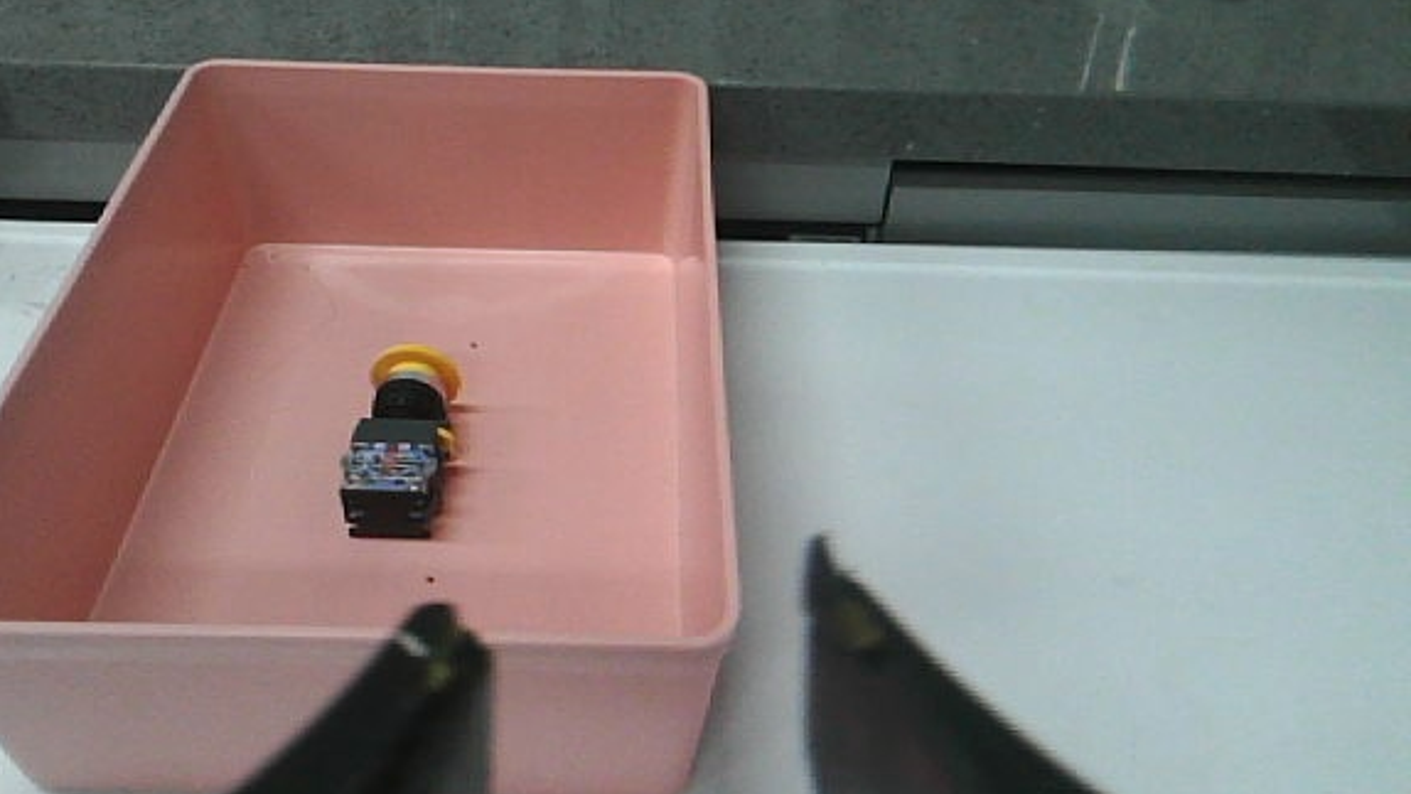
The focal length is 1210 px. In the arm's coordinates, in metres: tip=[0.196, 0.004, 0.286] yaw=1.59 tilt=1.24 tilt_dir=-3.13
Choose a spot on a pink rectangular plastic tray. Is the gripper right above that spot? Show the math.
Pink rectangular plastic tray: at (136, 583)
Going straight down, the gripper lands: below the image
Gap right in the image ≈ -0.189 m
Gap up in the image ≈ 0.231 m
Image right, in the arm's axes = (cos(yaw), sin(yaw)) = (cos(1.59), sin(1.59)) = (-0.019, 1.000)
Image up, in the arm's axes = (-sin(yaw), cos(yaw)) = (-1.000, -0.019)
Move = gap right × image right + gap up × image up = -0.189 × (-0.019, 1.000) + 0.231 × (-1.000, -0.019) = (-0.227, -0.193) m
Goal = tip + move = (0.196, 0.004) + (-0.227, -0.193) = (-0.031, -0.189) m
Distance to move = √((-0.227)² + (-0.193)²) = 0.298 m
Lined up (within 0.02 m)? 0.298 ≥ 0.02, so no
